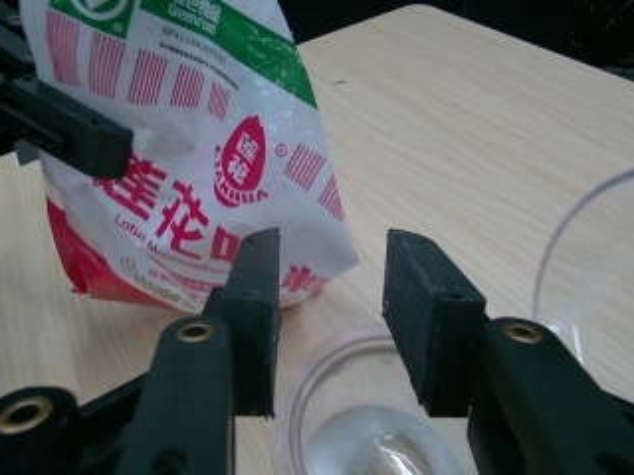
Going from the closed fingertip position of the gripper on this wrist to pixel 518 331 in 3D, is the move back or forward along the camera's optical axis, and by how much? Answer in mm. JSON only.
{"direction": "back", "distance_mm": 39}

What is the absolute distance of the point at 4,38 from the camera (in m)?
0.152

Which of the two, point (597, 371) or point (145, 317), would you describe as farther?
point (145, 317)

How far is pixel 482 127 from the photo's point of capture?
39.6 centimetres

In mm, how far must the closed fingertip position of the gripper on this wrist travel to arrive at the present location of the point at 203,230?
68

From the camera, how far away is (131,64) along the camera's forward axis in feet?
0.441

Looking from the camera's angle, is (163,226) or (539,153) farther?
(539,153)

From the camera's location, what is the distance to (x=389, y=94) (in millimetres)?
445

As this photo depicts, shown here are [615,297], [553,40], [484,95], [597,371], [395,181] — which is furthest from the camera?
[553,40]

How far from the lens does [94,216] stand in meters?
0.171

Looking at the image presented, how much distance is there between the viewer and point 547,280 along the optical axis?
0.428 ft

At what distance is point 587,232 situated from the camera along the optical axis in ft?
0.396

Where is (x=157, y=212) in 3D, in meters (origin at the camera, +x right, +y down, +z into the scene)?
(-0.061, -0.009, 0.162)

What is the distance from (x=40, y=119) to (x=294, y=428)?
0.444 feet

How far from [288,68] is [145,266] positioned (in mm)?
98

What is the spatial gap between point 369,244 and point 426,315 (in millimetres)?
232

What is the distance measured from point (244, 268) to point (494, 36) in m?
0.547

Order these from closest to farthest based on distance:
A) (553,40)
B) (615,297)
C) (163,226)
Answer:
(163,226) → (615,297) → (553,40)

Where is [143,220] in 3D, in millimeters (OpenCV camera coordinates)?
(-68, -7, 165)

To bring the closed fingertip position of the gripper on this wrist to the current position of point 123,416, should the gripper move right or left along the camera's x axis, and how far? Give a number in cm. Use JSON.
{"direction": "left", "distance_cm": 3.2}

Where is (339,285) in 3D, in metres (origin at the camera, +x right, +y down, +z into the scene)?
(0.015, 0.032, 0.288)

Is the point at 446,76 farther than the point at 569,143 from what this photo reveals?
Yes

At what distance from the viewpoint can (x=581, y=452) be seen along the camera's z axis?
0.050m

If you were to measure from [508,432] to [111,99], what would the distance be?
14.5 centimetres

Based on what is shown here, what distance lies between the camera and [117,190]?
0.161 m

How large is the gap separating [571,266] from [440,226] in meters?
0.192

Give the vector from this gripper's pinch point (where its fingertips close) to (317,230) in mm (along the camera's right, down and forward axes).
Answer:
(-3, -9, 50)
